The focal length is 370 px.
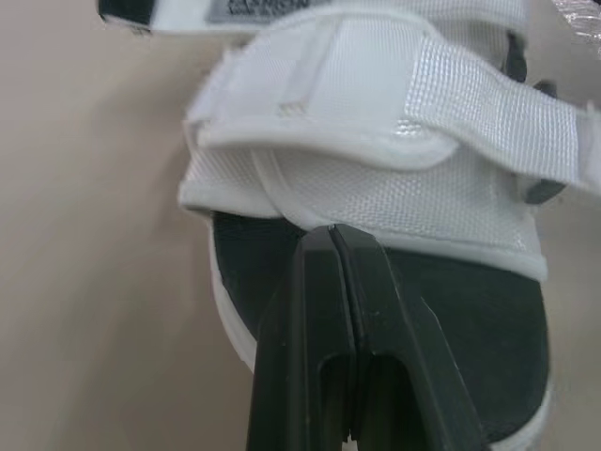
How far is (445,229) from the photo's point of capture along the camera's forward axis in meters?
0.10

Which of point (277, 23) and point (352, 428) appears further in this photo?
point (277, 23)

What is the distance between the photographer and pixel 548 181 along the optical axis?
0.339ft

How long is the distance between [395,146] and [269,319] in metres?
0.05

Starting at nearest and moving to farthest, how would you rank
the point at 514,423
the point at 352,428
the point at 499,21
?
the point at 352,428 < the point at 514,423 < the point at 499,21

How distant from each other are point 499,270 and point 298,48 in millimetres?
85

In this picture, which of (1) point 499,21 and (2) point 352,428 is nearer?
(2) point 352,428

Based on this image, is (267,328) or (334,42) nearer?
(267,328)

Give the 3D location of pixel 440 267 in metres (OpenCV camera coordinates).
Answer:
(0.038, 0.012, 0.102)

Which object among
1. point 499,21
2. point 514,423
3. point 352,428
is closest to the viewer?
point 352,428

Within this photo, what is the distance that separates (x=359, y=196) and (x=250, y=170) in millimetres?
31

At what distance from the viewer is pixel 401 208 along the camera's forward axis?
10.2 cm

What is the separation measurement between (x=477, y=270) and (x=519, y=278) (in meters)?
0.01

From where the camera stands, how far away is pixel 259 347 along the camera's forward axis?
0.06 meters

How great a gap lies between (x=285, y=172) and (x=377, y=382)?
0.06 meters

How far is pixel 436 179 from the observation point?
104 mm

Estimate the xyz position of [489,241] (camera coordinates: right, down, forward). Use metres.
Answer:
(0.053, 0.005, 0.104)

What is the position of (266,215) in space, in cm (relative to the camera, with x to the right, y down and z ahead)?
(-1.0, -0.3, 10.3)

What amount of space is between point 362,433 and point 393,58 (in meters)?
0.09

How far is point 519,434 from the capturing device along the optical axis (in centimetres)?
9.0

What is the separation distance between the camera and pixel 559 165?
0.321 feet

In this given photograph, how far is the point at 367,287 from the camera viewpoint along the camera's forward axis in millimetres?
63

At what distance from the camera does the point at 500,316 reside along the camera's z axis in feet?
0.33
